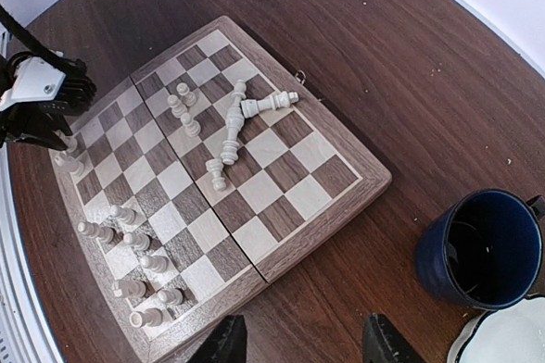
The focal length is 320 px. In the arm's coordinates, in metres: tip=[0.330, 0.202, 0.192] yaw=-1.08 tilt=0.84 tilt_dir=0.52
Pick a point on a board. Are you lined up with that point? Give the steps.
Board: pixel (301, 177)
Going straight down, the gripper lands at: (311, 309)
Gap right in the picture ≈ -0.007 m
Gap up in the picture ≈ 0.115 m
Picture right, in the arm's axes = (cos(yaw), sin(yaw)) = (cos(-1.08), sin(-1.08)) = (0.471, -0.882)
Picture up, in the arm's axes = (-sin(yaw), cos(yaw)) = (0.882, 0.471)
Move = gap right · picture right + gap up · picture up = -0.007 · (0.471, -0.882) + 0.115 · (0.882, 0.471) = (0.098, 0.060) m
New position = tip + move = (0.330, 0.202) + (0.098, 0.060) = (0.428, 0.262) m
Distance to move = √(0.098² + 0.060²) = 0.115 m
Lined up (within 0.02 m)? 0.115 ≥ 0.02, so no
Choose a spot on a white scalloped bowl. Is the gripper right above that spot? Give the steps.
White scalloped bowl: pixel (515, 346)
Going straight down, the gripper lands at: (311, 309)
Gap right in the picture ≈ 0.194 m
Gap up in the picture ≈ -0.061 m
Picture right, in the arm's axes = (cos(yaw), sin(yaw)) = (cos(-1.08), sin(-1.08)) = (0.471, -0.882)
Picture up, in the arm's axes = (-sin(yaw), cos(yaw)) = (0.882, 0.471)
Move = gap right · picture right + gap up · picture up = 0.194 · (0.471, -0.882) + (-0.061) · (0.882, 0.471) = (0.038, -0.200) m
New position = tip + move = (0.330, 0.202) + (0.038, -0.200) = (0.368, 0.002) m
Distance to move = √(0.038² + (-0.200)²) = 0.204 m
Lined up (within 0.02 m)? 0.204 ≥ 0.02, so no
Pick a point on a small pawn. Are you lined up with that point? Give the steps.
Small pawn: pixel (139, 240)
Going straight down, the gripper lands at: (311, 309)
Gap right in the picture ≈ -0.152 m
Gap up in the picture ≈ 0.054 m
Picture right, in the arm's axes = (cos(yaw), sin(yaw)) = (cos(-1.08), sin(-1.08)) = (0.471, -0.882)
Picture up, in the arm's axes = (-sin(yaw), cos(yaw)) = (0.882, 0.471)
Move = gap right · picture right + gap up · picture up = -0.152 · (0.471, -0.882) + 0.054 · (0.882, 0.471) = (-0.024, 0.159) m
New position = tip + move = (0.330, 0.202) + (-0.024, 0.159) = (0.306, 0.361) m
Distance to move = √((-0.024)² + 0.159²) = 0.161 m
Lined up (within 0.02 m)? 0.161 ≥ 0.02, so no
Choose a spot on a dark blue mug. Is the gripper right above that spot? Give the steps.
Dark blue mug: pixel (478, 253)
Going straight down, the gripper lands at: (311, 309)
Gap right in the picture ≈ 0.158 m
Gap up in the picture ≈ 0.038 m
Picture right, in the arm's axes = (cos(yaw), sin(yaw)) = (cos(-1.08), sin(-1.08)) = (0.471, -0.882)
Picture up, in the arm's axes = (-sin(yaw), cos(yaw)) = (0.882, 0.471)
Move = gap right · picture right + gap up · picture up = 0.158 · (0.471, -0.882) + 0.038 · (0.882, 0.471) = (0.108, -0.121) m
New position = tip + move = (0.330, 0.202) + (0.108, -0.121) = (0.438, 0.081) m
Distance to move = √(0.108² + (-0.121)²) = 0.162 m
Lined up (within 0.02 m)? 0.162 ≥ 0.02, so no
